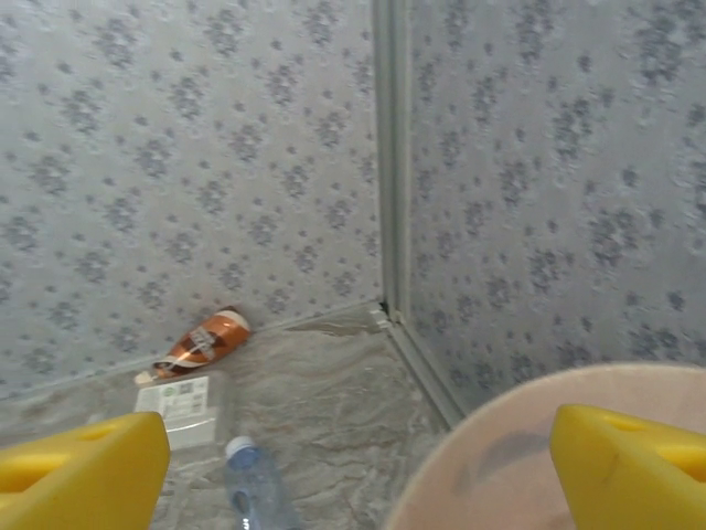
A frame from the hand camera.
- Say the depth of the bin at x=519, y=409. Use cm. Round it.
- 19 cm
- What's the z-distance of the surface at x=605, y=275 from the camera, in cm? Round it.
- 33 cm
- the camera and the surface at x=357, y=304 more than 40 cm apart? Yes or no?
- yes
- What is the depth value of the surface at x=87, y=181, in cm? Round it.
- 52 cm
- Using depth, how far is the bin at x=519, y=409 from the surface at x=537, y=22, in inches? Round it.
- 12 in
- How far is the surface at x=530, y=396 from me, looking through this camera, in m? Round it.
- 0.19 m
